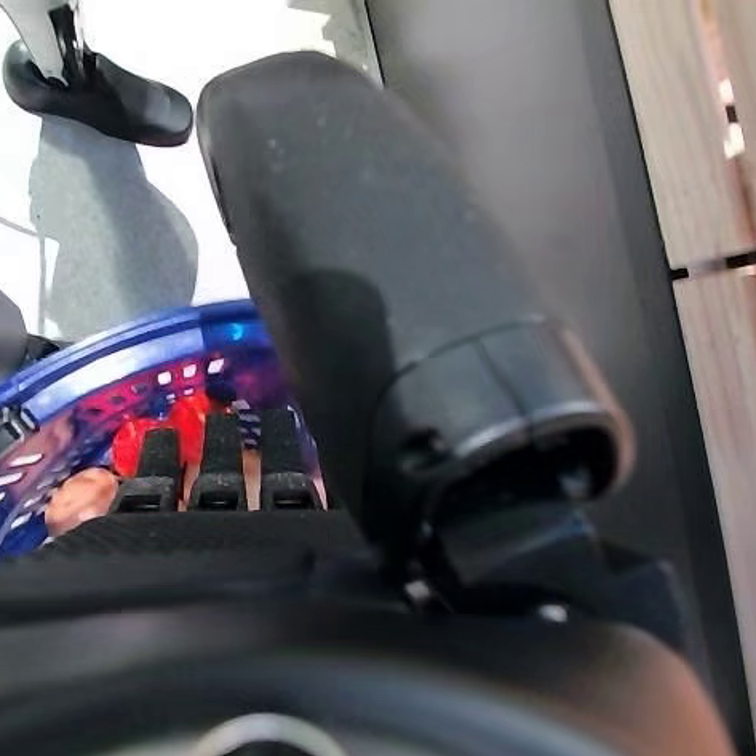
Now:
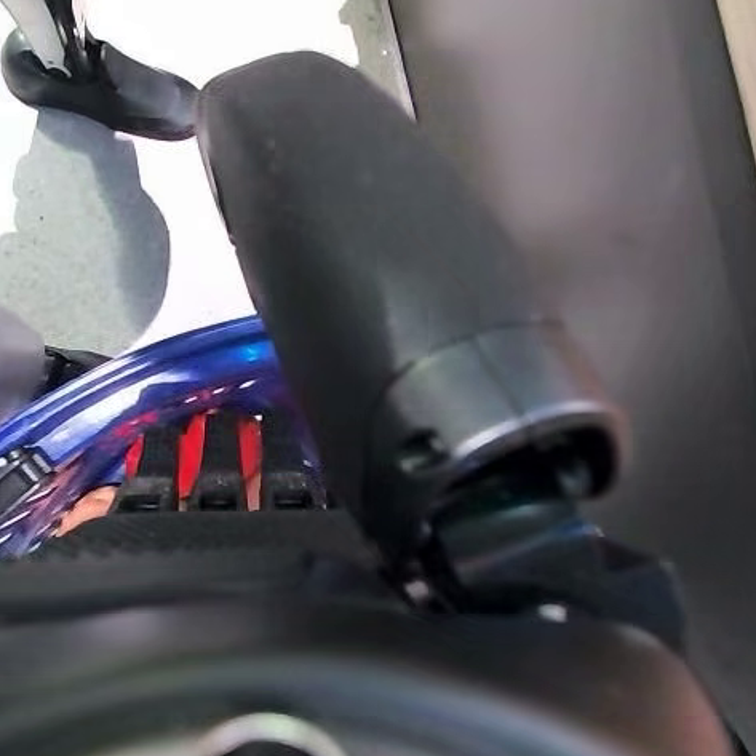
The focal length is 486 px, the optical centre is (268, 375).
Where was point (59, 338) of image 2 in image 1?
[53, 328]
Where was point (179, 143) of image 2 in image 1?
[175, 148]
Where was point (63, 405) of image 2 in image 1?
[47, 370]
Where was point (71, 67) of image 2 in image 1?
[68, 77]
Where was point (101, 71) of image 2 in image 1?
[96, 80]
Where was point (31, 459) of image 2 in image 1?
[17, 416]
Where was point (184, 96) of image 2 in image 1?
[175, 105]
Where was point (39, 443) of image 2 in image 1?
[24, 404]
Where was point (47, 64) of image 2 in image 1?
[45, 74]
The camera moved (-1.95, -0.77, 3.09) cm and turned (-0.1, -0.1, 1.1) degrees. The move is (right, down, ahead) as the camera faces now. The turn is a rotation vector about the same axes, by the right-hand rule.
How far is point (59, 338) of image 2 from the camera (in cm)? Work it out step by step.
Same point in image 1: (53, 328)
Lens distortion: small
Without the rotation = (53, 328) rotated by (0.1, 0.1, -1.1) degrees = (53, 331)
Disparity in y = 331 - 338 = -7 px, too small to triangulate
Estimated depth ≈ 48.6 cm
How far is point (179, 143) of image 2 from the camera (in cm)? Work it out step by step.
Same point in image 1: (175, 148)
Lens distortion: small
Without the rotation = (175, 148) rotated by (0.1, 0.1, -1.1) degrees = (171, 149)
Disparity in x = 171 - 179 = -8 px, too small to triangulate
Estimated depth ≈ 51.2 cm
